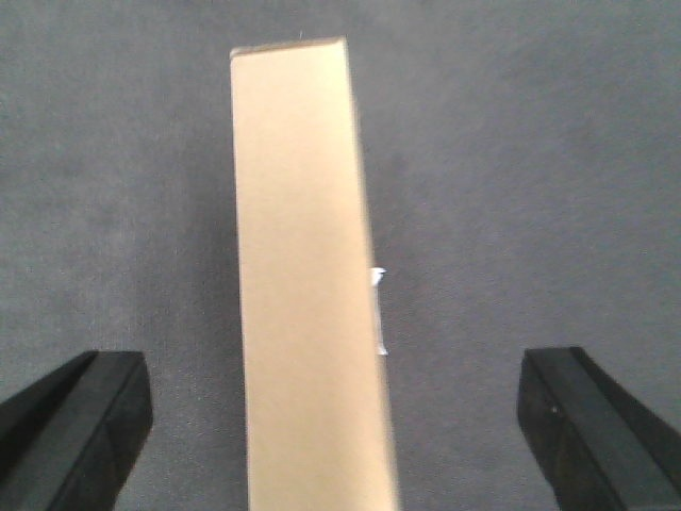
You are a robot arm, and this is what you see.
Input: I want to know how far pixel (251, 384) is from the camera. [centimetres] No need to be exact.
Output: ~16 cm
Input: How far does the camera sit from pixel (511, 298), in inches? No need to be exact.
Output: ~14 in
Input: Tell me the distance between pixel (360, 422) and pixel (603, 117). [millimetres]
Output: ~331 mm
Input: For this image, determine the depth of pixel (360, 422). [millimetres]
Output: ~159 mm
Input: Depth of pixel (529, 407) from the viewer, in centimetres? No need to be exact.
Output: ~10 cm
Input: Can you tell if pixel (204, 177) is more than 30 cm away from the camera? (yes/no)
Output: yes
